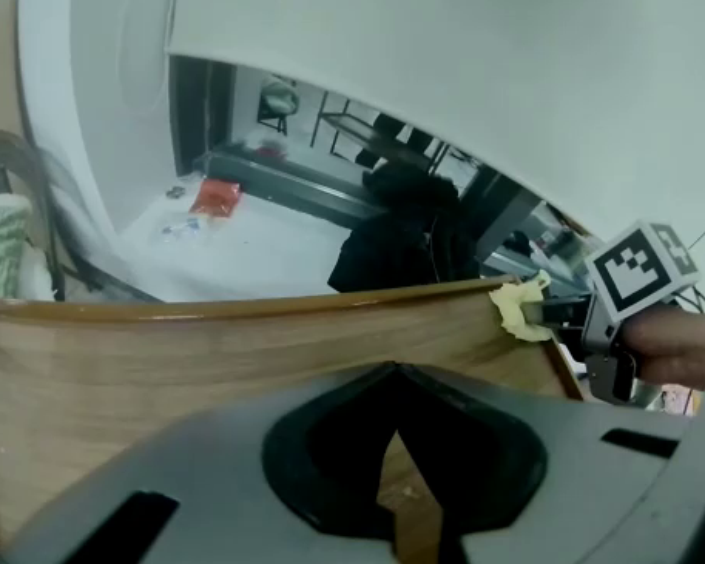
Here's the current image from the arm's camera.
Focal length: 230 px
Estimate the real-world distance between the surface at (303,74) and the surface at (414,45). 19.7 centimetres
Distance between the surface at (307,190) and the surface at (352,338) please 57.6 centimetres
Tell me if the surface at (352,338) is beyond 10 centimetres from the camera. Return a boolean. True
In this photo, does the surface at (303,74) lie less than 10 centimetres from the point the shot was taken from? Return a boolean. False
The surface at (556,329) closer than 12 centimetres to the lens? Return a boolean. False
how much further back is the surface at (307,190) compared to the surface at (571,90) 44.3 centimetres
